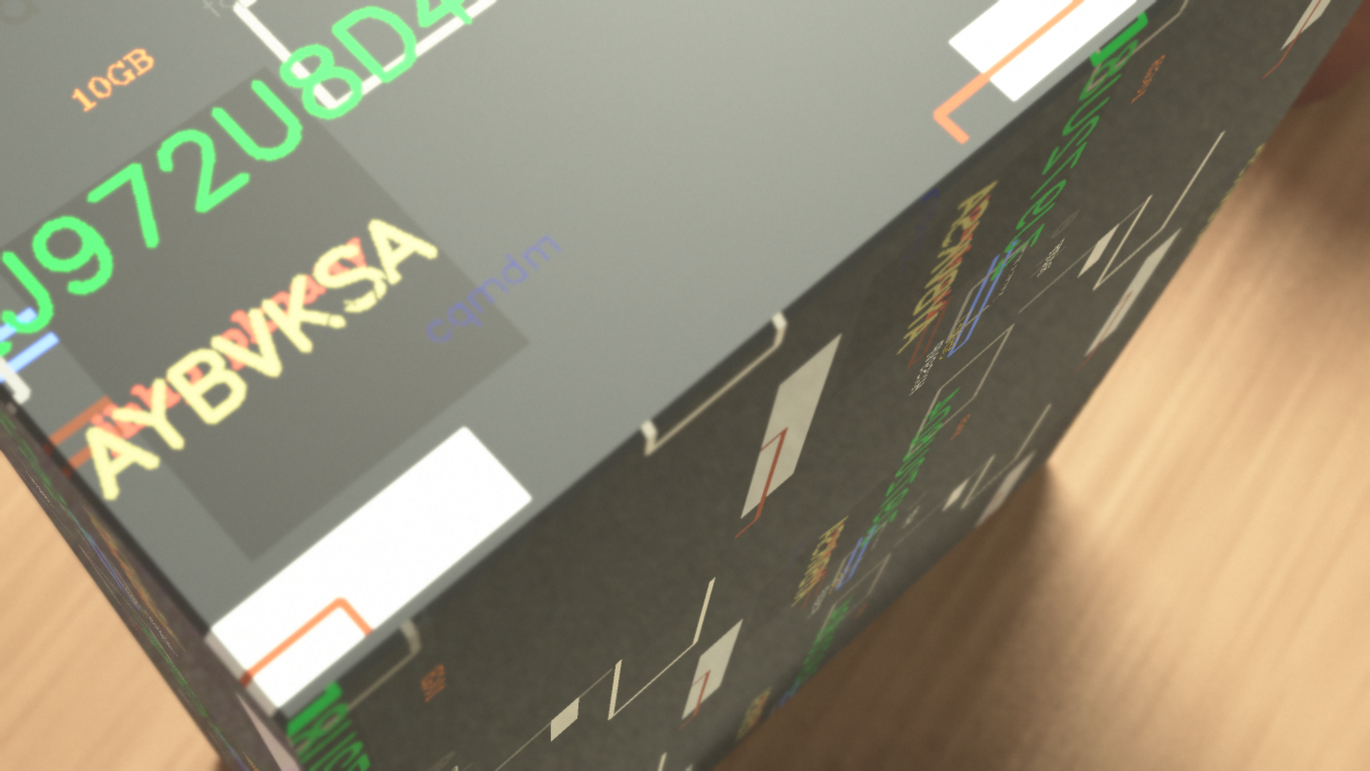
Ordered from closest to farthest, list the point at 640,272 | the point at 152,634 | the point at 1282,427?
the point at 640,272
the point at 152,634
the point at 1282,427

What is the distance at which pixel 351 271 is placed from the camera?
0.470 ft

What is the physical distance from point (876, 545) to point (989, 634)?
8.9 cm

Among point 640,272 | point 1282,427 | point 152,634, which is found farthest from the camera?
point 1282,427

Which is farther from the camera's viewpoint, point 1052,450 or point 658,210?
point 1052,450

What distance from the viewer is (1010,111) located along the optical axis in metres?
0.153

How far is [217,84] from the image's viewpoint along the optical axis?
149 mm

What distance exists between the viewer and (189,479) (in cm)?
13.6

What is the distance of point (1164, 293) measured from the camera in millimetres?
393

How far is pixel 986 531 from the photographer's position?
370mm

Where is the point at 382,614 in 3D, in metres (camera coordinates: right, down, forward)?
(-0.021, 0.016, 0.133)

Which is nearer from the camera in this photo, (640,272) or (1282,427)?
(640,272)

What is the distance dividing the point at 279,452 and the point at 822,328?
1.78 inches

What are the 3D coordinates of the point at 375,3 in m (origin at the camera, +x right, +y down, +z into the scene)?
(-0.025, -0.031, 0.153)

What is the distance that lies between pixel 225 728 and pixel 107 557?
0.053 metres

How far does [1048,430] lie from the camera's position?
1.102ft

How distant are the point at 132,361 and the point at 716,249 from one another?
44 mm

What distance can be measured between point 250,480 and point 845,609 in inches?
7.40

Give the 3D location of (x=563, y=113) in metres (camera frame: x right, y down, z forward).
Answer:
(-0.010, -0.021, 0.150)

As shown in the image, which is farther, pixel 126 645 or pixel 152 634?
pixel 126 645

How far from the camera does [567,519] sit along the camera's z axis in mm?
141

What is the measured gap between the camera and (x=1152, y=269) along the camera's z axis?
0.907 feet
